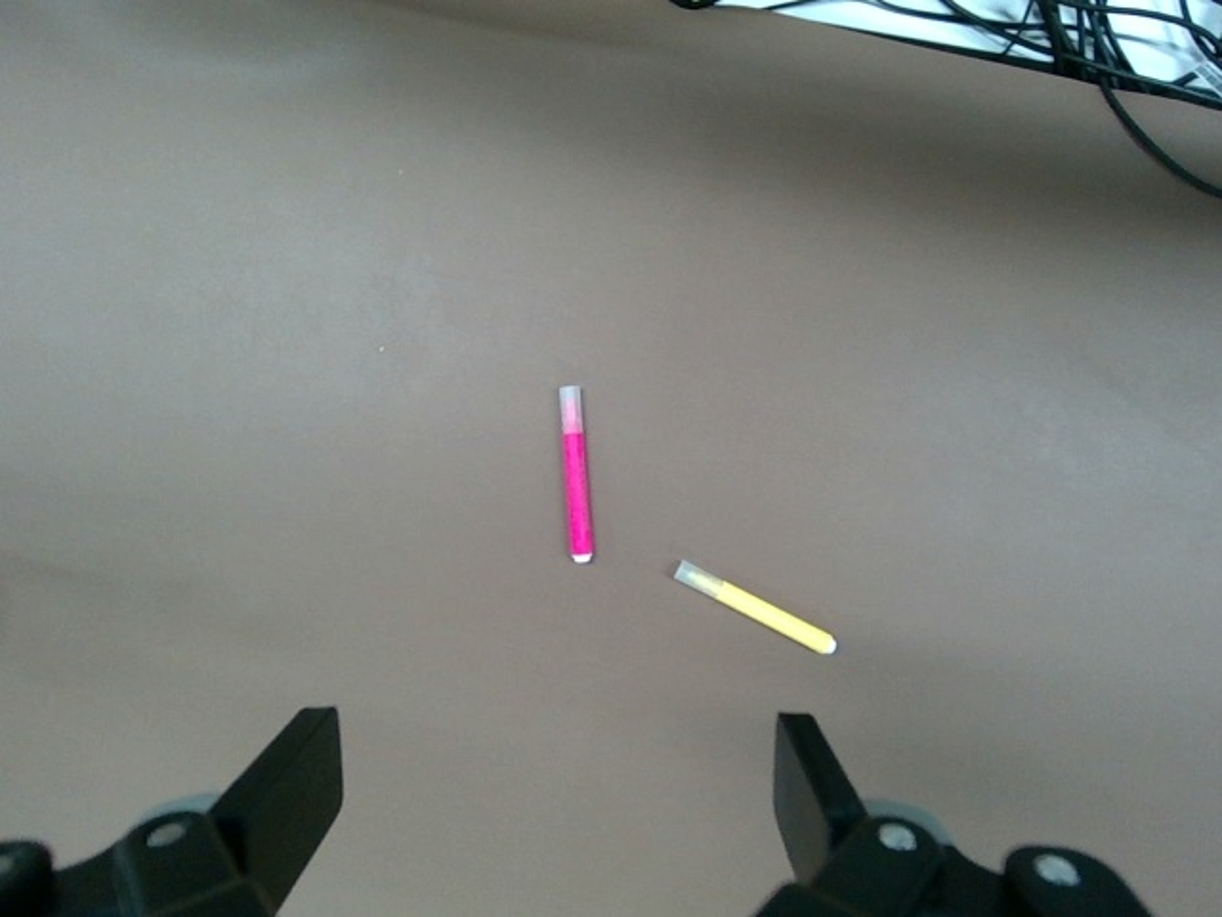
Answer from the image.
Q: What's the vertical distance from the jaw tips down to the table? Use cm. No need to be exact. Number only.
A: 40
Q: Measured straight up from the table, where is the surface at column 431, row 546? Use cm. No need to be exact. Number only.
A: 0
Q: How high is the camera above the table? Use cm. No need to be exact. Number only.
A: 56
